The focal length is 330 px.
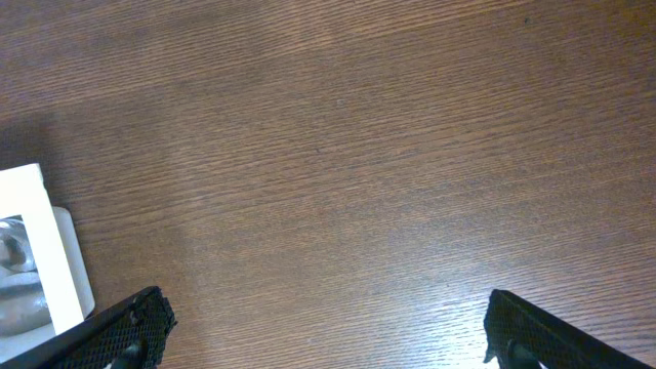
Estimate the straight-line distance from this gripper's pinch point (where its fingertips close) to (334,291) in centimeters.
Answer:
16.4

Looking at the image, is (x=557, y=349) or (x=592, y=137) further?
(x=592, y=137)

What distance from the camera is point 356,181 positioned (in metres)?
0.249

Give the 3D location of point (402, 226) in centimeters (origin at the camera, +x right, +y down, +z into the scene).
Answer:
(5.8, 3.2, 24.9)

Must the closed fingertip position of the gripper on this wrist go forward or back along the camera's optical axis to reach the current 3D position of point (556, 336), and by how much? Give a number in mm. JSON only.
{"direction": "back", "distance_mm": 28}

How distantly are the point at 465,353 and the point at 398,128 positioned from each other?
17.8 centimetres

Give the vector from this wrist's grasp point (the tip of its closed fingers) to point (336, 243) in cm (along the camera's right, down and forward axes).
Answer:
(0.9, 1.1, 15.6)

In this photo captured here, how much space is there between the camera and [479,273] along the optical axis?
0.249 m

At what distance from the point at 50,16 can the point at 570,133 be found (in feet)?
1.320

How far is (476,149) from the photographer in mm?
246

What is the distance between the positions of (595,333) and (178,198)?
0.330 m

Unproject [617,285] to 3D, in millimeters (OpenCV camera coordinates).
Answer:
(218, 76, 246)

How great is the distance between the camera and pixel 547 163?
0.803 ft

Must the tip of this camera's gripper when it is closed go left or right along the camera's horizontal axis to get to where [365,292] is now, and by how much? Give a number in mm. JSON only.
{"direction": "right", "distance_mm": 31}

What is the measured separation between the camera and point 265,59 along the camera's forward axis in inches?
9.80

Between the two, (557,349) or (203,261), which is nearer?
(557,349)

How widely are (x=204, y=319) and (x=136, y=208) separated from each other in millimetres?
100

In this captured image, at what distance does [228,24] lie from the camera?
249 millimetres

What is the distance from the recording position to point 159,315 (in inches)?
3.53

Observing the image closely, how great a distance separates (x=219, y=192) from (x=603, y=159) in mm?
287

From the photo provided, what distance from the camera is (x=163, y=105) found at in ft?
0.827

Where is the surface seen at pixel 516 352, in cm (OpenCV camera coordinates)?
(4.7, 4.1, 8.1)

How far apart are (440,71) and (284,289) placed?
201 mm

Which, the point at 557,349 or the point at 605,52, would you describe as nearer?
the point at 557,349

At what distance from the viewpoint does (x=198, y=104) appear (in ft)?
0.825
